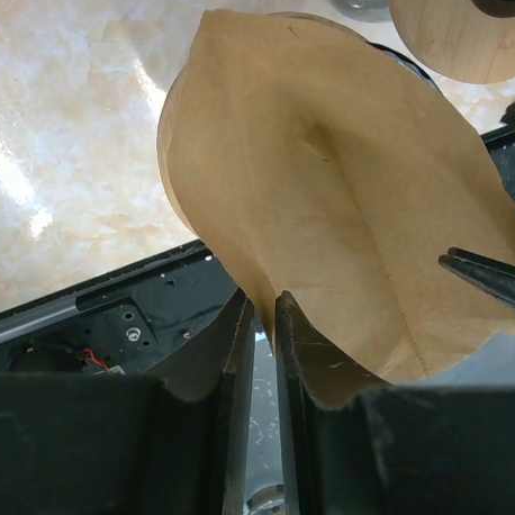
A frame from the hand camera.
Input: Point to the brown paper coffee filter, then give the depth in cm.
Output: [344, 189], 16.8 cm
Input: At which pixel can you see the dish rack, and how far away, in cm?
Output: no dish rack visible
